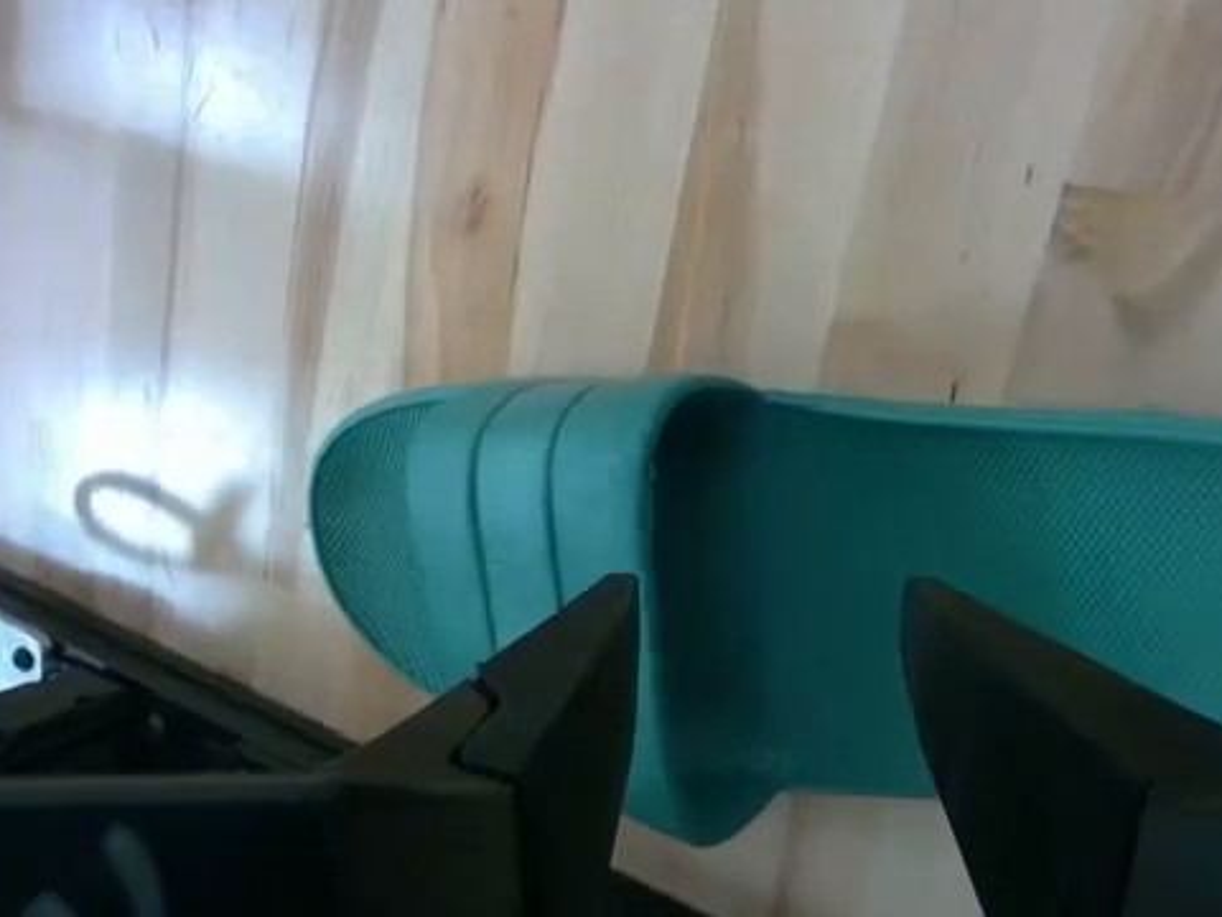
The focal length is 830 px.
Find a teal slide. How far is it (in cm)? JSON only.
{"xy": [1213, 548], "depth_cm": 16.2}
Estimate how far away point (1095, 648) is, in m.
0.173
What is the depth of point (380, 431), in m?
0.228
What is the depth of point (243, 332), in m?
0.280
